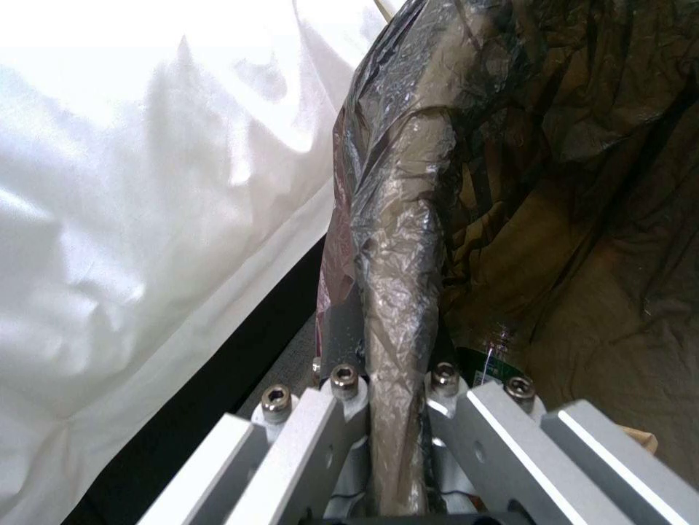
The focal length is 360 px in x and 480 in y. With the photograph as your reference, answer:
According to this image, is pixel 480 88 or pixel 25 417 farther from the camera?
pixel 25 417

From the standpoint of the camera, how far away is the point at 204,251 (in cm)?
22.4

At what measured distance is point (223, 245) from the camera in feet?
0.766

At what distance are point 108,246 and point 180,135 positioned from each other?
60 millimetres

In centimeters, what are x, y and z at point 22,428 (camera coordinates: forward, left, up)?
(16.9, 15.3, -5.8)

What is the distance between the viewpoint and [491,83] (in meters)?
0.129

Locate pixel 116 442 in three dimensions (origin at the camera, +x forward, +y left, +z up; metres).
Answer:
(0.206, 0.133, -0.076)

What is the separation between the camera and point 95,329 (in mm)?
186

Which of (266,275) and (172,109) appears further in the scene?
(266,275)

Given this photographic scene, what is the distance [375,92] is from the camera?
0.141 metres

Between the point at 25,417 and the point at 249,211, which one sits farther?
the point at 249,211

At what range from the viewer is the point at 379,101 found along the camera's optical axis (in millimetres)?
135

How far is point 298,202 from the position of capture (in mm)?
274

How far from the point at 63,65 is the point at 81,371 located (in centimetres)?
11.4

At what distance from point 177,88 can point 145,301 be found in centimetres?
9.4

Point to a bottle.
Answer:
(486,350)

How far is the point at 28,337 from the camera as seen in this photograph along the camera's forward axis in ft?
0.547

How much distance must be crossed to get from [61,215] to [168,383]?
9.4 centimetres
